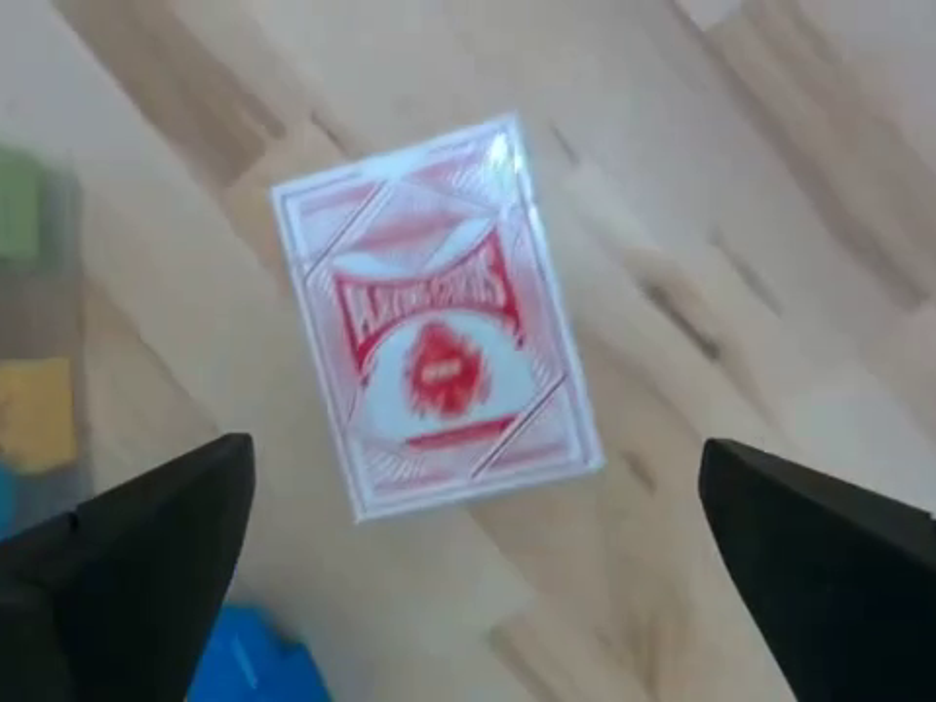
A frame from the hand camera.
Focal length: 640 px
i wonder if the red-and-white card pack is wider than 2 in yes
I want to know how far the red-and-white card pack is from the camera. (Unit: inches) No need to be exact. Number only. 7
